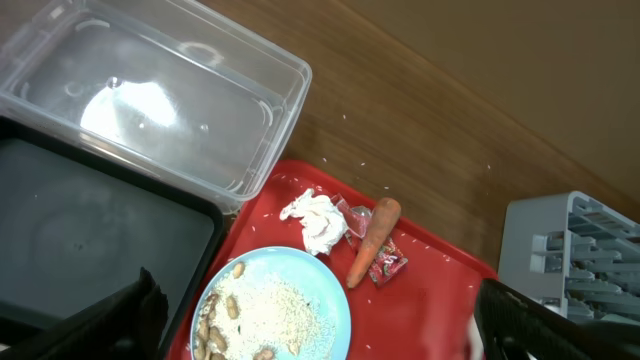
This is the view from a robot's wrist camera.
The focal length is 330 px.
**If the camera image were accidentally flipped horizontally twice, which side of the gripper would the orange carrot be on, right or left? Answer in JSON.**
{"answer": "right"}

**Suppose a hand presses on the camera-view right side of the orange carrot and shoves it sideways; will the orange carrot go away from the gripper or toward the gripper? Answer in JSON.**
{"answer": "toward the gripper"}

